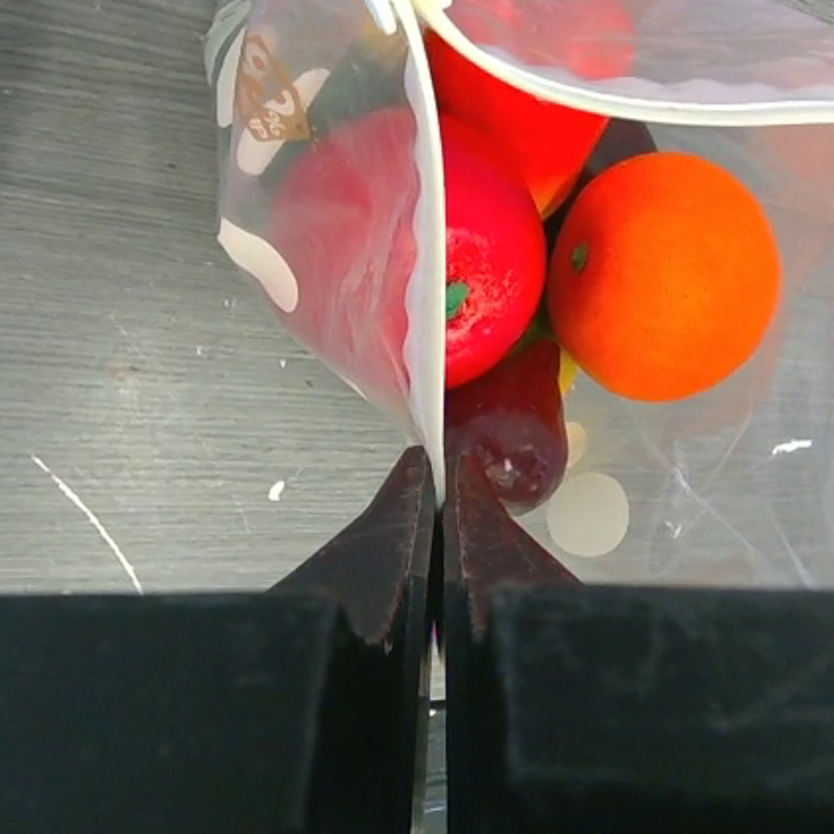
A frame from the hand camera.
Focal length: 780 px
Name the side of the red fruit at pixel (x=495, y=243) where the orange fruit at pixel (x=667, y=269) is, right or left.
A: left B: right
-> B
If the camera turned toward the orange fruit at pixel (x=667, y=269) and badly overshot, from which edge of the view would the orange fruit at pixel (x=667, y=269) leave, right or left?
A: left B: right
-> A
